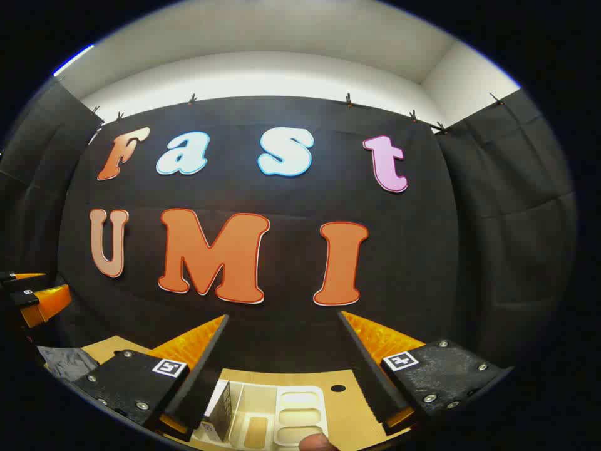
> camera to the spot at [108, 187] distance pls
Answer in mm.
532 millimeters.
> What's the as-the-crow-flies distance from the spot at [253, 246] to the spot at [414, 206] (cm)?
58.8 centimeters.
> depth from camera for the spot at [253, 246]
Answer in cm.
58.5 centimeters.
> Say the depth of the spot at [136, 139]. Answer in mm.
578 millimeters.
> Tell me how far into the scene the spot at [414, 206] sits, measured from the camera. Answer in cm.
66.2 centimeters.
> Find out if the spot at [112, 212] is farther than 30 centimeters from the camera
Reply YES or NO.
YES.
